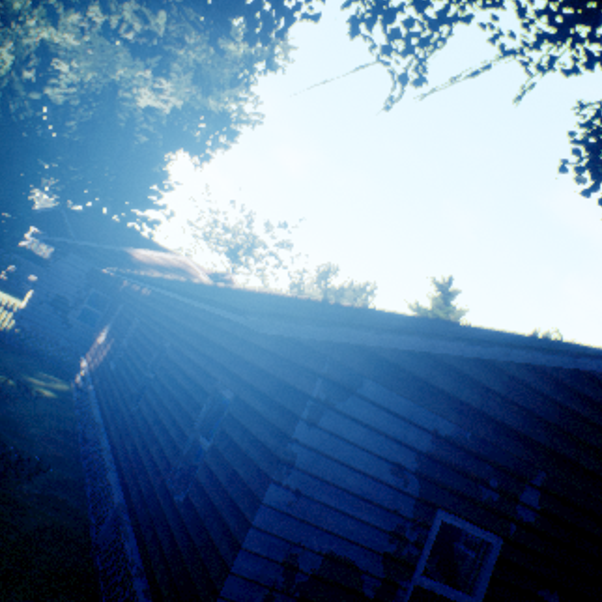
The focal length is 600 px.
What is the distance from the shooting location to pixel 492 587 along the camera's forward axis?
785 centimetres

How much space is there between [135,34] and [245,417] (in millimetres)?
39875

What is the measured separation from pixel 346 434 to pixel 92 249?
2215 cm

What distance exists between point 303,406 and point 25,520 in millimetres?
6805

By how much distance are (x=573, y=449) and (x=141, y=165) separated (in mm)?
36446

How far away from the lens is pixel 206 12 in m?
8.37

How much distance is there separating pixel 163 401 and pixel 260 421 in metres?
4.60

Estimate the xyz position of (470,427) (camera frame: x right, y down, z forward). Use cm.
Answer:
(202, 145, 758)

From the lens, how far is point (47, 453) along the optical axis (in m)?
14.9

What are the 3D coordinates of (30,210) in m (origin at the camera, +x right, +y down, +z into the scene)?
(-9.48, -3.25, 20.58)

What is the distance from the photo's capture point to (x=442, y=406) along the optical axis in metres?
7.41

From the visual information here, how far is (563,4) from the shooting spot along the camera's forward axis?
9960mm

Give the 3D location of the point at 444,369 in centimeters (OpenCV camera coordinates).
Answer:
(169, 75, 739)

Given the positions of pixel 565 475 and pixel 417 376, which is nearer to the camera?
pixel 417 376

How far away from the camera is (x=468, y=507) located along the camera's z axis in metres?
7.64

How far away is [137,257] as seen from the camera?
27.2m

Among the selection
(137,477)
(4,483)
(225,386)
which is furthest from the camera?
(4,483)

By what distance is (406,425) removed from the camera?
7.24m

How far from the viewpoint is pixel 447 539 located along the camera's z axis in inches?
719

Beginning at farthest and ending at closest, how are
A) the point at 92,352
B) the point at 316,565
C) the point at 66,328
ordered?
the point at 66,328
the point at 92,352
the point at 316,565

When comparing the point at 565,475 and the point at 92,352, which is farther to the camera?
the point at 92,352

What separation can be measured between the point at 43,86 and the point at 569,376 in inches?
1643

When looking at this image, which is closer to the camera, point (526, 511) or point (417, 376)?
point (417, 376)
